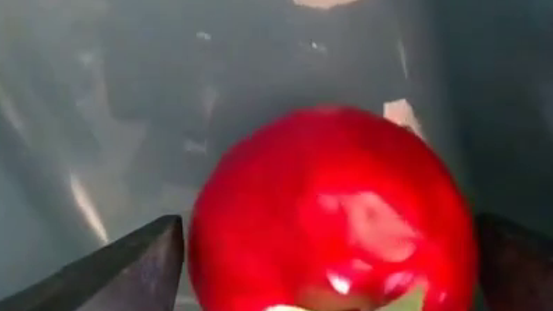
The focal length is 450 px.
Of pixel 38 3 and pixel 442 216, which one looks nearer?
pixel 442 216

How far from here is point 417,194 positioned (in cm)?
8.5

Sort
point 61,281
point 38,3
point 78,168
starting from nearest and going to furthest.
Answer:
point 61,281
point 38,3
point 78,168

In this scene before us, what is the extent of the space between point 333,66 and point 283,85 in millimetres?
16

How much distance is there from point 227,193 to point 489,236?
2.20 inches

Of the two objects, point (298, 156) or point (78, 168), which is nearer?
point (298, 156)

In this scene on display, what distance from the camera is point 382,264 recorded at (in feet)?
0.263

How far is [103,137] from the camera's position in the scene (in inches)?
5.58

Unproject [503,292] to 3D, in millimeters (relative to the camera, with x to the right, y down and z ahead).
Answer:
(46, 28, 90)

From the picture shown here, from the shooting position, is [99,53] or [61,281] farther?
[99,53]

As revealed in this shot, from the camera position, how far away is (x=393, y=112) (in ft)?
0.459

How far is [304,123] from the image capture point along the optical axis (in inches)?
3.72

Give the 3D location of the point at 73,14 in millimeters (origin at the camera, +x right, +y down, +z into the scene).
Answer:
(-56, -39, 125)

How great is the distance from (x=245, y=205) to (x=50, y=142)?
0.084 metres

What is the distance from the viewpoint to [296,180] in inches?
3.37

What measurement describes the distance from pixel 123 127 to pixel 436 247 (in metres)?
0.099

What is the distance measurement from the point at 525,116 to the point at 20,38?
134 millimetres

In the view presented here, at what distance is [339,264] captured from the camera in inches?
3.16

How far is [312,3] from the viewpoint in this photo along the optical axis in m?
0.126

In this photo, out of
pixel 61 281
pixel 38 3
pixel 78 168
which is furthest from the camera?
pixel 78 168

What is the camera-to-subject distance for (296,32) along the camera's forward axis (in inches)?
5.08

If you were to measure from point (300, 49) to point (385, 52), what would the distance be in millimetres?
25

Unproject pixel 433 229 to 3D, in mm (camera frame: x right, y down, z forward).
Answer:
(30, 14, 84)
